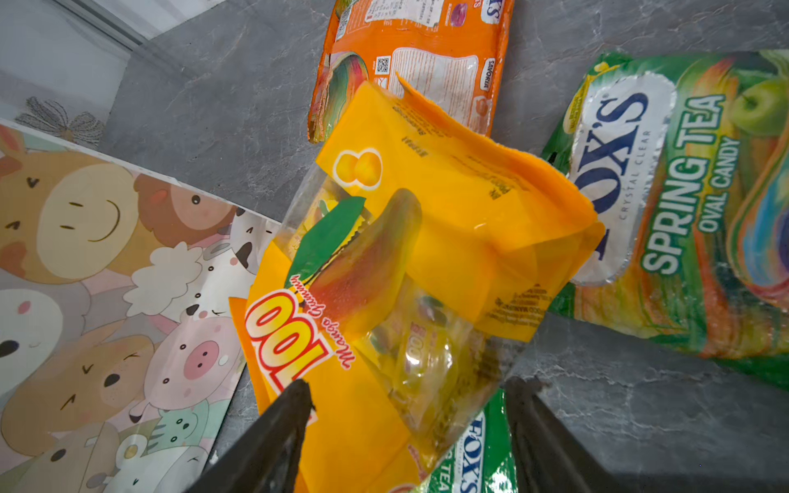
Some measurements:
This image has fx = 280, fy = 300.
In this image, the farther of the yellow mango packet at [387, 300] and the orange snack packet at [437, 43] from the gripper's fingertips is the orange snack packet.
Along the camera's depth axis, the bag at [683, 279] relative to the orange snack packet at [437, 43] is closer.
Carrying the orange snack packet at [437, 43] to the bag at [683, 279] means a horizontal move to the right in the frame.
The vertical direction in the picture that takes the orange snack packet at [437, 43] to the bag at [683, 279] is down.
